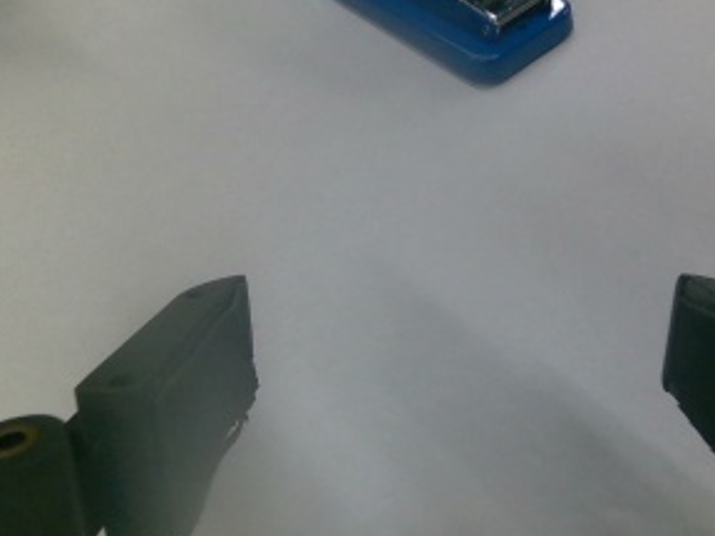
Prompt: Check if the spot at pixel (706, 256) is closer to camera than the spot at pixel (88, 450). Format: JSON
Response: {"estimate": false}

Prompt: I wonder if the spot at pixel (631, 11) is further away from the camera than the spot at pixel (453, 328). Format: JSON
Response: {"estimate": true}

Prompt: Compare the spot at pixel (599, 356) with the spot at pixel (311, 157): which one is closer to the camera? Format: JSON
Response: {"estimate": "spot at pixel (599, 356)"}

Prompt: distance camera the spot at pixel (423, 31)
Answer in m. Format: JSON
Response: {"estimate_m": 0.197}

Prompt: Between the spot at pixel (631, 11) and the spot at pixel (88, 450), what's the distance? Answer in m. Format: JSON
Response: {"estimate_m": 0.223}

